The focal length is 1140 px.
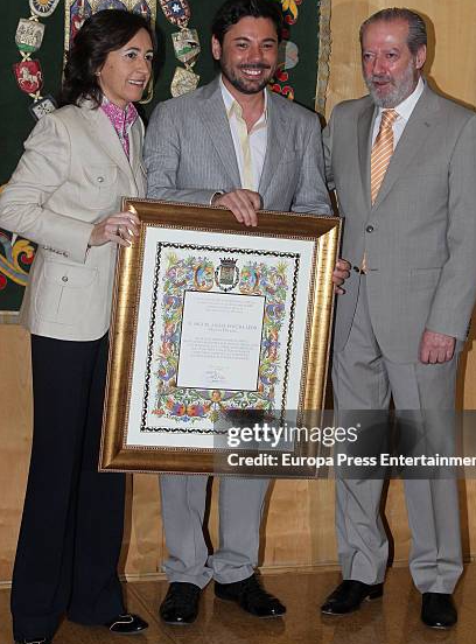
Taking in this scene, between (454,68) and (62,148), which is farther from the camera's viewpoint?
(454,68)

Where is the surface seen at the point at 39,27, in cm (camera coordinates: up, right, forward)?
(94, -64, 365)

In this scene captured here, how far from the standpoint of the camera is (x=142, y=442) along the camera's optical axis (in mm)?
3330

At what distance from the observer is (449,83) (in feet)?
13.6

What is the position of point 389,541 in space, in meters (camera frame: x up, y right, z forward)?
(-0.83, 0.57, 4.28)

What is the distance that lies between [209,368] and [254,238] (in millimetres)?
402

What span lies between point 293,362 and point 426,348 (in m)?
0.43

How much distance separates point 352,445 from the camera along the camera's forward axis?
3.79m

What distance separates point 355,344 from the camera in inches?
144

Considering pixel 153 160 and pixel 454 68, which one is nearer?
pixel 153 160

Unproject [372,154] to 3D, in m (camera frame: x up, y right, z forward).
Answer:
(0.53, 0.43, 3.61)

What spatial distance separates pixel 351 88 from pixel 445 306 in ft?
3.25

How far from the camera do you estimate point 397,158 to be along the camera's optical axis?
3539mm

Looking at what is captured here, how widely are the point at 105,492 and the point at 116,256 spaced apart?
708 millimetres

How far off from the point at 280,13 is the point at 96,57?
2.38ft

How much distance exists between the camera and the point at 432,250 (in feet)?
11.6

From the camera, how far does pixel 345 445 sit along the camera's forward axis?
150 inches

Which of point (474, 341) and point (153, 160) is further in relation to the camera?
point (474, 341)

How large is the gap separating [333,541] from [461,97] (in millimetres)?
1710

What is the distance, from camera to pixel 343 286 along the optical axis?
3.65 m

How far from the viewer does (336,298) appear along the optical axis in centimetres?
368
